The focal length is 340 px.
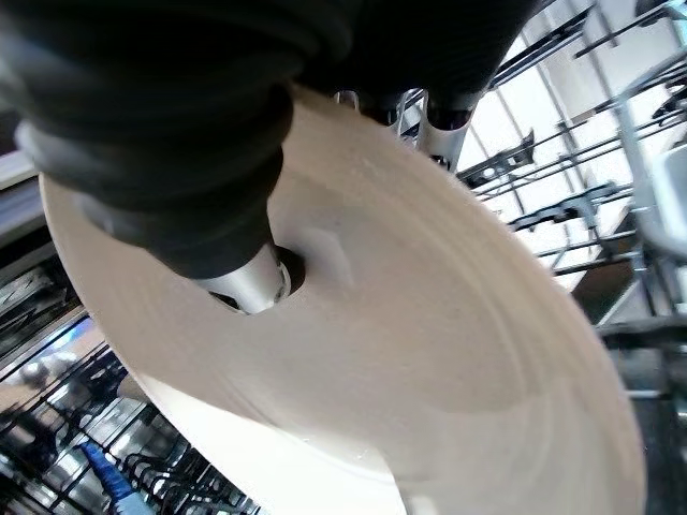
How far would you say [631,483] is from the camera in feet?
0.269

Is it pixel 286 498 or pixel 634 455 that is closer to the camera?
pixel 634 455

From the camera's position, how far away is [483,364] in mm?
103

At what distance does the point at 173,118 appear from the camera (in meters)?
0.049

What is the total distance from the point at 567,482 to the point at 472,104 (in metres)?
0.115

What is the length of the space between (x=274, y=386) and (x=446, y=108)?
0.143 meters

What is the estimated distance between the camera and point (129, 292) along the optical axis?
0.534ft

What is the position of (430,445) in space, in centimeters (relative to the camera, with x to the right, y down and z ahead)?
(4.3, 7.2, 14.2)

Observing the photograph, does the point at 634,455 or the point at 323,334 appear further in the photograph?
the point at 323,334

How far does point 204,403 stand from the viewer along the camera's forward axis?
0.196 meters

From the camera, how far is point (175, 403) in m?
0.197

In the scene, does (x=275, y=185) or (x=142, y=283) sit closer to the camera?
(x=275, y=185)

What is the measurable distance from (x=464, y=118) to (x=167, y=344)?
16.9cm

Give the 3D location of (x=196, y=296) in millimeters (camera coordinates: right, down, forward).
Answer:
(-62, 11, 163)

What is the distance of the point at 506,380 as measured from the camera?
0.101 meters

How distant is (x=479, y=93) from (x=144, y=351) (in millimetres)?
187

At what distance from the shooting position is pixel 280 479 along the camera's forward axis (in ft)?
0.615
